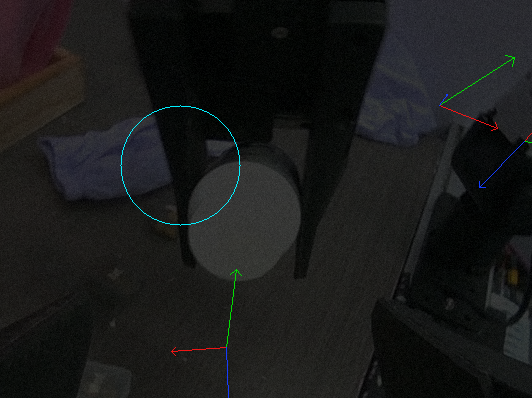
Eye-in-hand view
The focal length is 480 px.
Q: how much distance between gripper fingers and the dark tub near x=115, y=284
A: Roughly 0.232 meters.
